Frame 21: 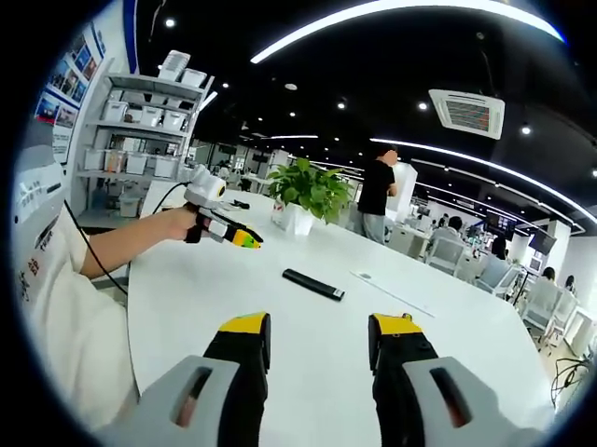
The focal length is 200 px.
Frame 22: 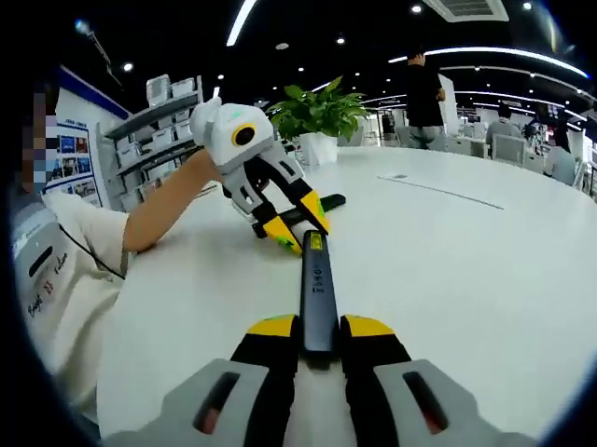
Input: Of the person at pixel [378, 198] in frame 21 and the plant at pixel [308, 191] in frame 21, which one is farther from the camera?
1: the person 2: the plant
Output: 1
